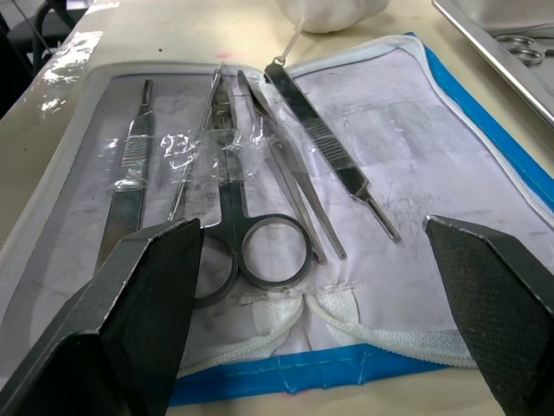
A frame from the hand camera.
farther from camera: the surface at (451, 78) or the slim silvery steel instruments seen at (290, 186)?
The surface at (451, 78)

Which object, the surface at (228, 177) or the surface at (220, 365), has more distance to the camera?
The surface at (228, 177)

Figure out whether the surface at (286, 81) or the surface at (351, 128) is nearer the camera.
The surface at (351, 128)

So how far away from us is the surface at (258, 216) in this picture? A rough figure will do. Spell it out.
Four inches

